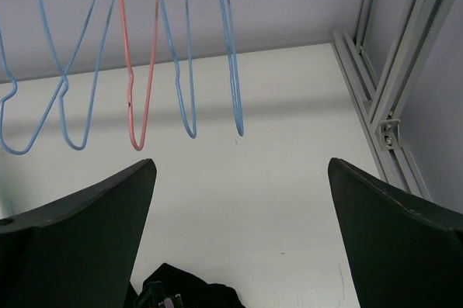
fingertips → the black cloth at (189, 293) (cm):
38
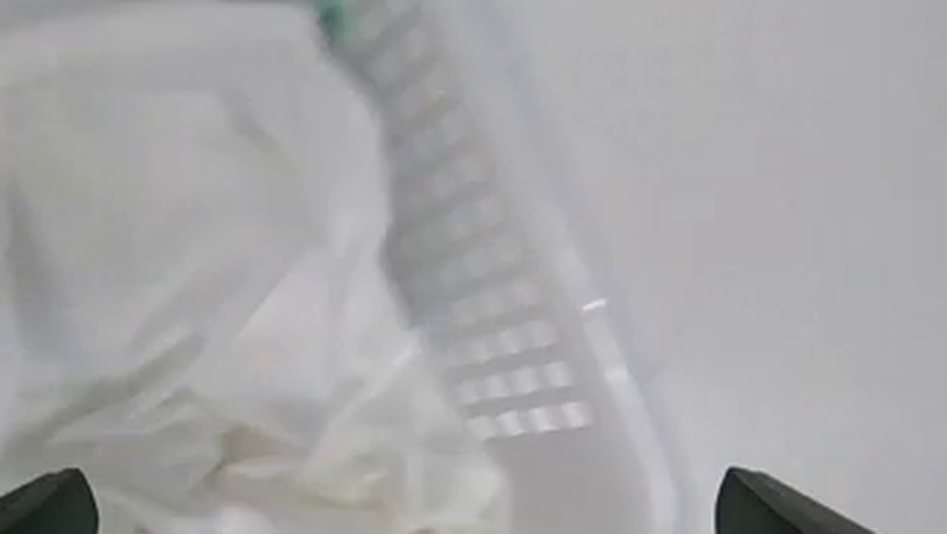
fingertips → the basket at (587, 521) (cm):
11
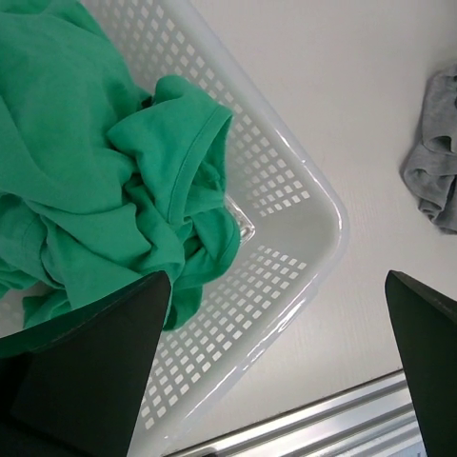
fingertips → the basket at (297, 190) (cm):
16
